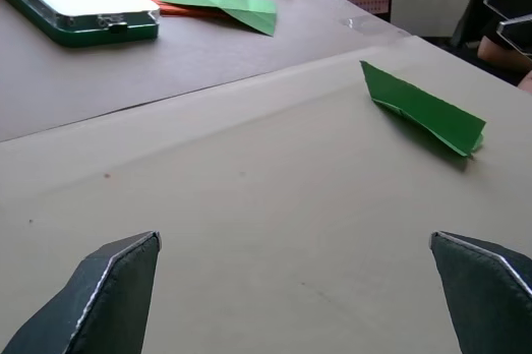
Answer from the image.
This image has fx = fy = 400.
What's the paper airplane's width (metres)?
Roughly 0.030 meters.
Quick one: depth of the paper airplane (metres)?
0.374 meters from the camera.
